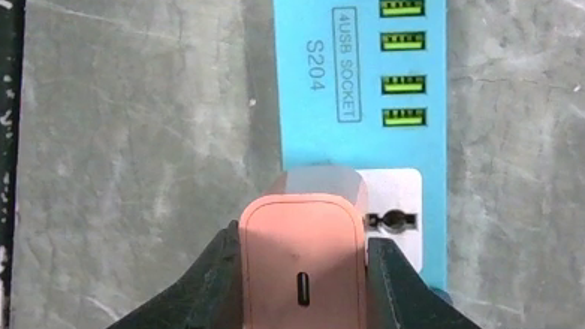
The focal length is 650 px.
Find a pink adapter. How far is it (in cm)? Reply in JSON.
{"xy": [302, 235], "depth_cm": 13.9}
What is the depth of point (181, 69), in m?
0.220
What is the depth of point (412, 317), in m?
0.094
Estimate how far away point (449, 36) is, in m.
0.212
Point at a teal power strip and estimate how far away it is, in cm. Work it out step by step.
Pixel: (361, 3)
Edges: (280, 121), (446, 121)
Span in pixels = 446 - 280 = 166 px
Real span ≈ 4.8 cm
Depth = focal length × real span / span in pixels = 650 × 4.8 / 166 = 18.8 cm
